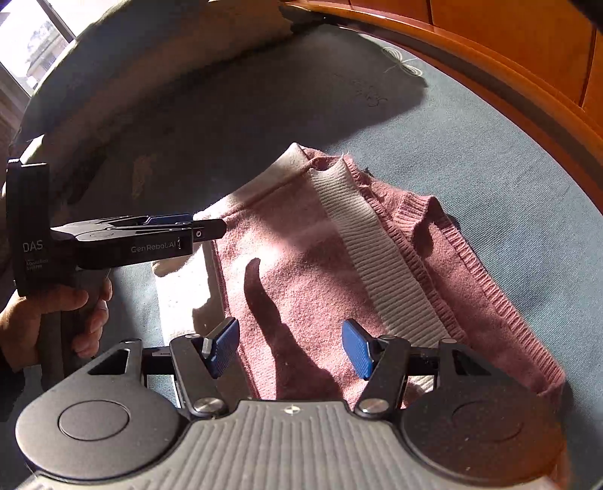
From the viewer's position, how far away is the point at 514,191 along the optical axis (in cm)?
19.5

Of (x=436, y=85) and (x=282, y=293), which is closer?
(x=282, y=293)

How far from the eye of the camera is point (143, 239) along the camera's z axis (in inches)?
6.75

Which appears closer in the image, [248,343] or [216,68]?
[248,343]

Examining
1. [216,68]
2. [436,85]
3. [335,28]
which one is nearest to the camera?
[436,85]

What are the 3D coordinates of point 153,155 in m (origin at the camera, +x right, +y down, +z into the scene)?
(-0.253, -0.185, 0.441)

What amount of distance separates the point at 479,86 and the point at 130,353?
17.12 inches

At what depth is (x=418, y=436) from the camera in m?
0.041

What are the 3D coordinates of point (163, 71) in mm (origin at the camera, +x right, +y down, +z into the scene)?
(-323, -463, 533)

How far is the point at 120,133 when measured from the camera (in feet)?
2.034

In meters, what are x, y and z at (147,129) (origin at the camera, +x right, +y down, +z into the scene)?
(-0.334, -0.293, 0.533)

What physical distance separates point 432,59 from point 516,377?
1.427 ft

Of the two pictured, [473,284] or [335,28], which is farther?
[335,28]

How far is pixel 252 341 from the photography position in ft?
0.687

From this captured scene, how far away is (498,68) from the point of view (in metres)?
0.195

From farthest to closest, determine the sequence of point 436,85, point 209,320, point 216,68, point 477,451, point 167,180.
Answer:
1. point 216,68
2. point 167,180
3. point 436,85
4. point 209,320
5. point 477,451

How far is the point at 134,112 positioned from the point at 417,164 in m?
0.730

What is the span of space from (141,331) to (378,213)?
267 millimetres

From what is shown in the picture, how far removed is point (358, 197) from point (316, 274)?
0.258ft

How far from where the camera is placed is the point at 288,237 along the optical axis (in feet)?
0.780

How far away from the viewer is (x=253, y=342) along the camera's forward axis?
20.8cm

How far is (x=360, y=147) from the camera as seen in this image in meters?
0.278

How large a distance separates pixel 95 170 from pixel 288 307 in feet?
2.167
